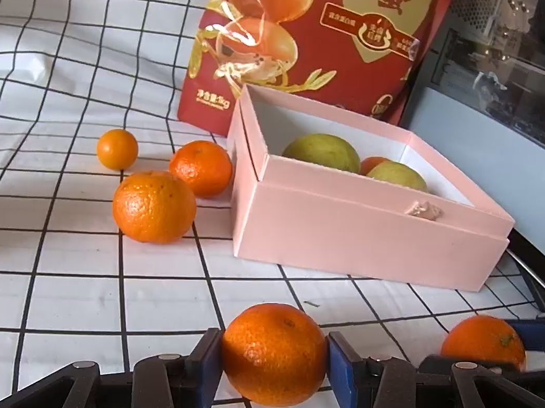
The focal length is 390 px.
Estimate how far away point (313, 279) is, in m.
0.240
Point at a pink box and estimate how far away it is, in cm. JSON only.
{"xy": [297, 214], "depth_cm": 22.1}
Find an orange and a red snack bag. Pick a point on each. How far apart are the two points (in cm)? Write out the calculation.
Orange: at (274, 350), depth ≈ 12.9 cm
Red snack bag: at (329, 0), depth ≈ 33.4 cm
Difference in the image plane ≈ 29.0 cm
Depth difference = 33.4 − 12.9 = 20.5 cm
Straight-line distance = √(difference in the image plane² + depth difference²) = √(29.0² + 20.5²) = 35.5 cm
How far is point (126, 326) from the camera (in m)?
0.167
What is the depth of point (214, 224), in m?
0.260
